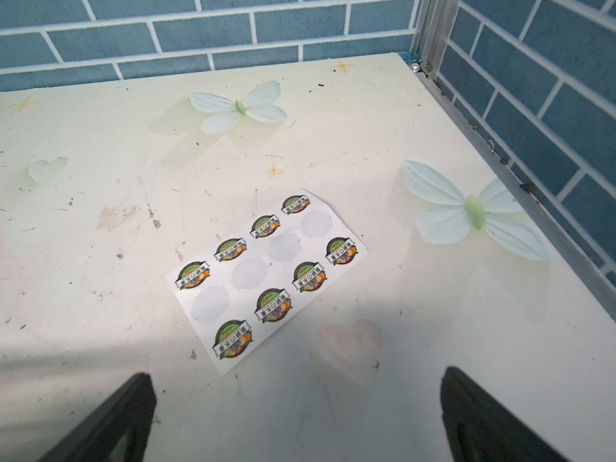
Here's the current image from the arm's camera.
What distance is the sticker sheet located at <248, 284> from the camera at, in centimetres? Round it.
Roughly 19 cm
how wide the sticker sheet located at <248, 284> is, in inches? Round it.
Roughly 3 in
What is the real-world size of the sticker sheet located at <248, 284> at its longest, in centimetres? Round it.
Roughly 12 cm
